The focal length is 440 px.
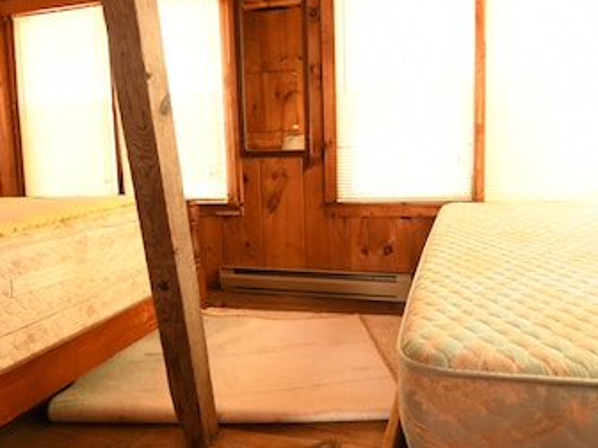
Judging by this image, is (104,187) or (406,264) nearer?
(406,264)

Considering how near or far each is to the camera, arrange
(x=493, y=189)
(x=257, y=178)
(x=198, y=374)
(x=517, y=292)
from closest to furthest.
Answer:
(x=517, y=292)
(x=198, y=374)
(x=493, y=189)
(x=257, y=178)

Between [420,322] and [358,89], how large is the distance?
6.89 feet

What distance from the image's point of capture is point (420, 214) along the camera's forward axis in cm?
261

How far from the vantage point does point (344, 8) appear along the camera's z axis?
255cm

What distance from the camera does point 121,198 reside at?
209 cm

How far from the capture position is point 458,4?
92.1 inches

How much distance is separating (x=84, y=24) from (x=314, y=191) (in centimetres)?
209

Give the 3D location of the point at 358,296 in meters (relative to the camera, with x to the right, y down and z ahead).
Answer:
(0.40, 0.45, 2.83)

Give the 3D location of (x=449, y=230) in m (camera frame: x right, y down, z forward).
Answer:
(0.58, 0.02, 1.61)

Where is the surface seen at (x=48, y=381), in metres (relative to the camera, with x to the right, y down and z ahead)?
(-0.81, 0.50, 1.58)

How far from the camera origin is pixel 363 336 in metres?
2.21

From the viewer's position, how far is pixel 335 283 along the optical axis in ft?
9.35

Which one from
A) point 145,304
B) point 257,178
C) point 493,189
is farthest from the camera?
point 257,178

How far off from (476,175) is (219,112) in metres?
1.71

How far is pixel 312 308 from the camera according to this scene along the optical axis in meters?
2.72

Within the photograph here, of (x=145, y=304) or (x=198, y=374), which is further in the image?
(x=145, y=304)

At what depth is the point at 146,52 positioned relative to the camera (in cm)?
117

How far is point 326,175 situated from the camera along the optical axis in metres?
2.76

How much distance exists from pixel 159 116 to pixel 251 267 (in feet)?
6.37

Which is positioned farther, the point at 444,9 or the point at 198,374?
the point at 444,9

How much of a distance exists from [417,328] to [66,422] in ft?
5.05

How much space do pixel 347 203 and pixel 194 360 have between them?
5.11 ft
